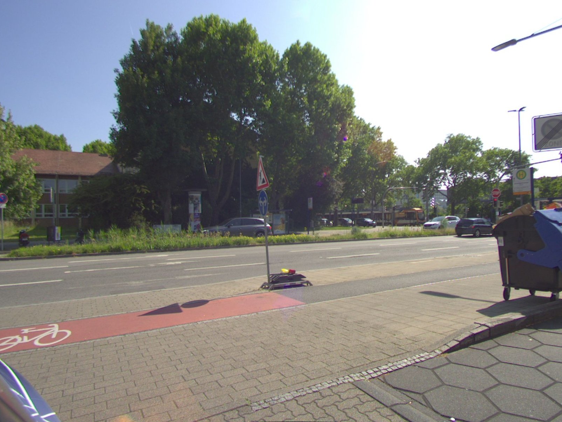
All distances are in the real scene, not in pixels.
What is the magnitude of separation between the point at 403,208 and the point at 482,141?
25.5m

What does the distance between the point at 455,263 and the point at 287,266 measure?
5.39 meters

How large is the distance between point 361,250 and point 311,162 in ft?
79.0

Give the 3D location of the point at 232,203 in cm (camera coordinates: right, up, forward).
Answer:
(-601, 95, 4353)

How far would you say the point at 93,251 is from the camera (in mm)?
16325

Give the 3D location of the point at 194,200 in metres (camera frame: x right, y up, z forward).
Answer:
(-8.32, 1.01, 34.40)

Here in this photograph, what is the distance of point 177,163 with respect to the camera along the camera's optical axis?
3020 centimetres

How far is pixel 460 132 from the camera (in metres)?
75.6

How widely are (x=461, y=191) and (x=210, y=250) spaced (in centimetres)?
6555

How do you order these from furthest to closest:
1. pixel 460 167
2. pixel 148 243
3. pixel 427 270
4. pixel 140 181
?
1. pixel 460 167
2. pixel 140 181
3. pixel 148 243
4. pixel 427 270

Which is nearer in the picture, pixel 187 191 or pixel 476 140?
pixel 187 191

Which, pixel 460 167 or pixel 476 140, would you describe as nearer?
pixel 460 167

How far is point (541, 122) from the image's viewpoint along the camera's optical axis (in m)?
10.4

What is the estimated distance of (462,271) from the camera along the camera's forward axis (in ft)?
29.1

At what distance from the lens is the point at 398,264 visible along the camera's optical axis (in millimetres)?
11075

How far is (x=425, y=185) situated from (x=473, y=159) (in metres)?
10.4

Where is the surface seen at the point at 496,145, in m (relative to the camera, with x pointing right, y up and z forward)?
(45.68, 13.43, 72.01)

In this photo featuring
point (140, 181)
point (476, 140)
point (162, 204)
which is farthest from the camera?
point (476, 140)

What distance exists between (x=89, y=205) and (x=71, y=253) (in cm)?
2202

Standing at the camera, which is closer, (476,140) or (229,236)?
(229,236)

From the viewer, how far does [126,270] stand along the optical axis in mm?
11565

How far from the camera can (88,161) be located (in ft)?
208

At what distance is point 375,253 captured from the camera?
51.6 ft
